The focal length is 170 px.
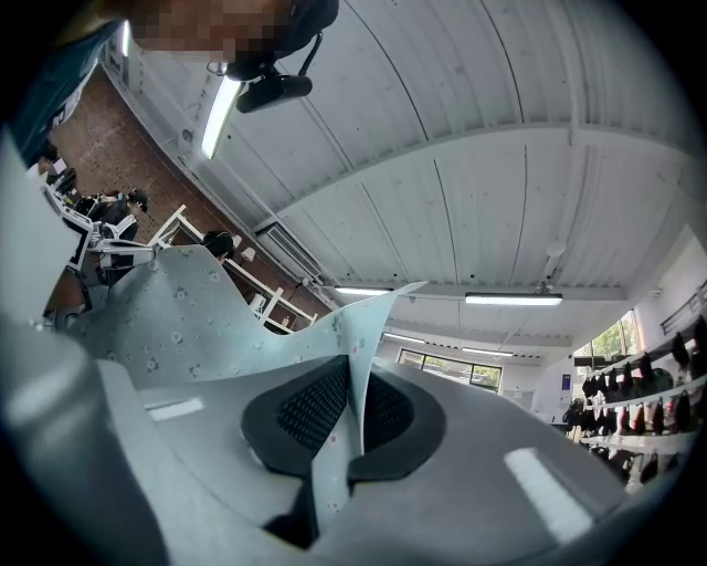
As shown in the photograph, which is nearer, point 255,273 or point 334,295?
point 255,273

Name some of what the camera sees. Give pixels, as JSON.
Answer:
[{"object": "tablecloth", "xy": [189, 311]}]

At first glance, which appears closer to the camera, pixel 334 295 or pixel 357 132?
pixel 357 132

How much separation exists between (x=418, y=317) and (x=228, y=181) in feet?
15.970

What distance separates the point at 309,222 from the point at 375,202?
1.138 metres

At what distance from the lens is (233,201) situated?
8.568ft

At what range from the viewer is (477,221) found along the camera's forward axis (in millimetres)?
1369

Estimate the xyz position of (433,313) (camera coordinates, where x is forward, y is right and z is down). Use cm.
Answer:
(335.7, 175.5, 75.2)

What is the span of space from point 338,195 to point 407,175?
81.4 centimetres

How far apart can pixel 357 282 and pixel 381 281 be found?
23.17 inches

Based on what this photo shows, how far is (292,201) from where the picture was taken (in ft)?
7.072

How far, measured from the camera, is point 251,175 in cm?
196.1

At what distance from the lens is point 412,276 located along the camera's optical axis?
256.3 centimetres

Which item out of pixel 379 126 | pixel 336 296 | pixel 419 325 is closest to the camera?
pixel 379 126

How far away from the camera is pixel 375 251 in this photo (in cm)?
241.0

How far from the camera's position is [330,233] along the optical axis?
8.077ft

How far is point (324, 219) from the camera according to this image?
2250mm

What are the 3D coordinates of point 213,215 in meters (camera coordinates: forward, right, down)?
(2.387, -2.498, -1.148)
